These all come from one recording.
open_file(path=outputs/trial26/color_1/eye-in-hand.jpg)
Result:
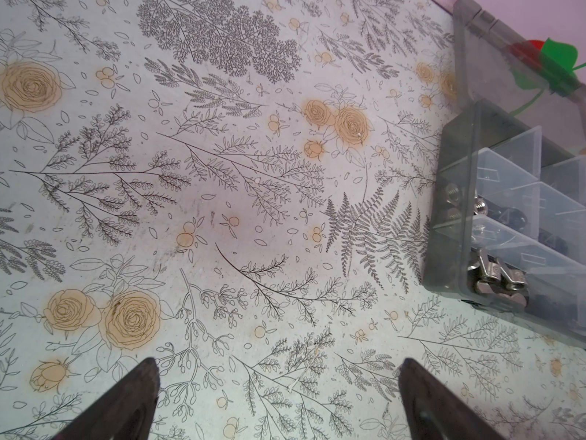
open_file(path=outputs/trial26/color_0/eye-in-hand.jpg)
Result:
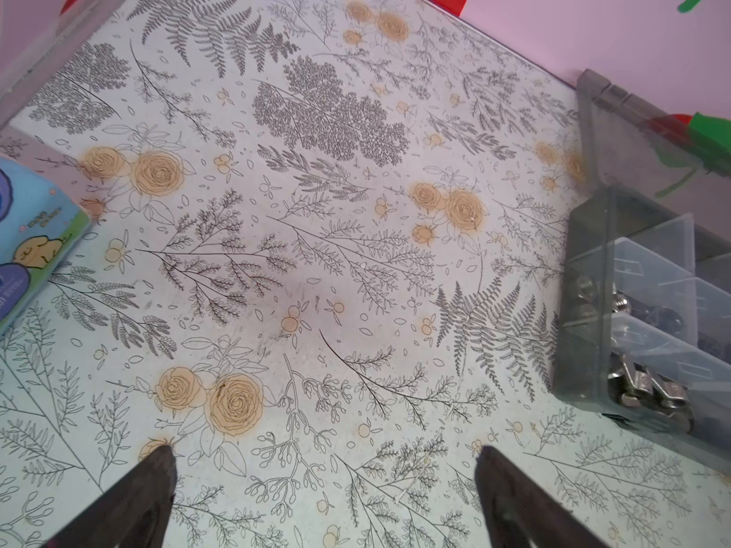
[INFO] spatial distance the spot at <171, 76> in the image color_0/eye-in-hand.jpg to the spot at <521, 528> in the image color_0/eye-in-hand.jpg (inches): 14.3
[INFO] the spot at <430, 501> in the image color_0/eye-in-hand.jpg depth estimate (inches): 9.1
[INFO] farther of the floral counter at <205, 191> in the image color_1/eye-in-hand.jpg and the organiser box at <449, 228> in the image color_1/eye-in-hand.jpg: organiser box
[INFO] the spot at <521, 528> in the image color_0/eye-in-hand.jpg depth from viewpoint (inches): 3.1
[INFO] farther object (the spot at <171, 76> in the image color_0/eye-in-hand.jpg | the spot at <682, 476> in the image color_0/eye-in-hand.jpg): spot at <682, 476> in the image color_0/eye-in-hand.jpg
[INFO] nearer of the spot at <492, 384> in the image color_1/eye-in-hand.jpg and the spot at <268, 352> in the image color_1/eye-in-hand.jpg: spot at <268, 352> in the image color_1/eye-in-hand.jpg
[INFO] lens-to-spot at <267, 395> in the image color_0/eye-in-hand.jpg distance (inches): 8.5
